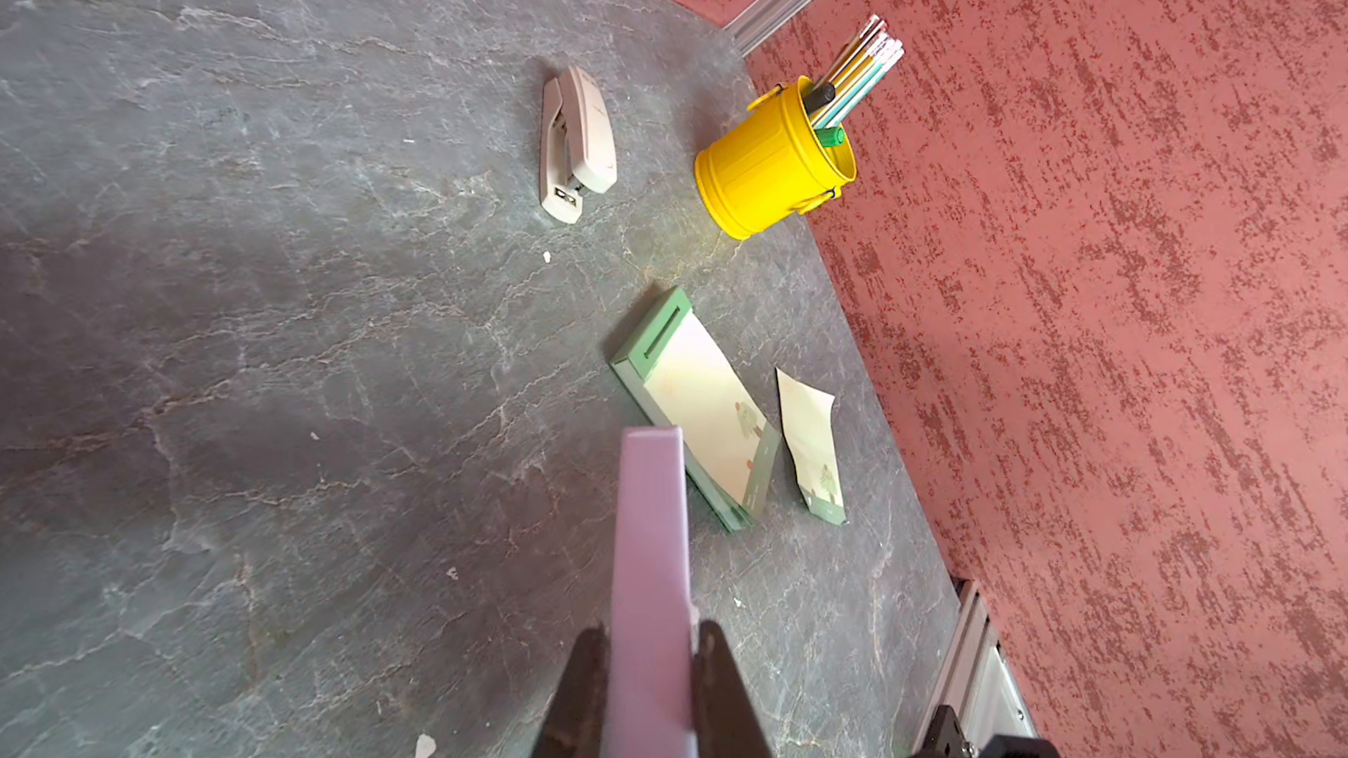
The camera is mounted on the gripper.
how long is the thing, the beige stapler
I'd put the beige stapler at 9.9 centimetres.
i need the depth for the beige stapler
About 36.2 centimetres.
